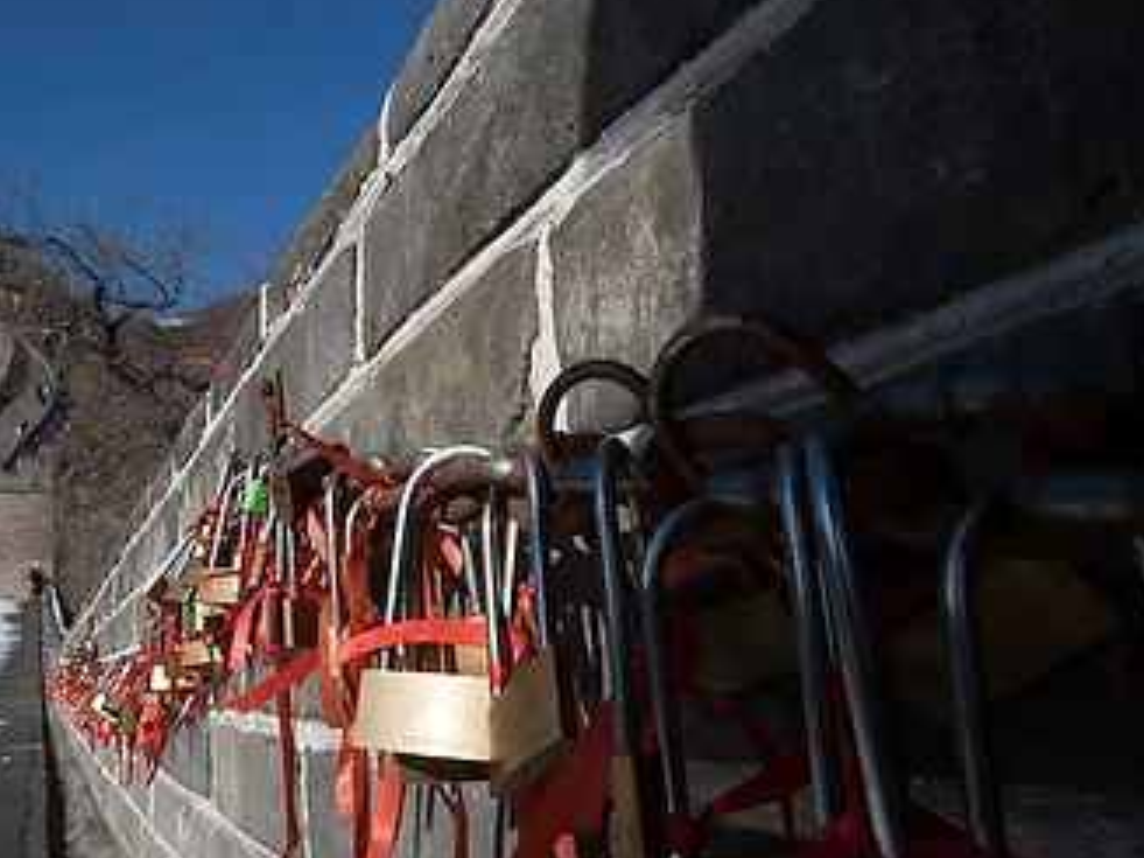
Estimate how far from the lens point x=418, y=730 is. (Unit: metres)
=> 0.352 metres
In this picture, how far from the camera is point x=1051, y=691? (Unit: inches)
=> 13.1 inches
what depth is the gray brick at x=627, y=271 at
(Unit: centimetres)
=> 37.1 centimetres
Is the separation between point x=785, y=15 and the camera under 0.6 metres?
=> yes
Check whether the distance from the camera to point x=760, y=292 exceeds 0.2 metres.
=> yes
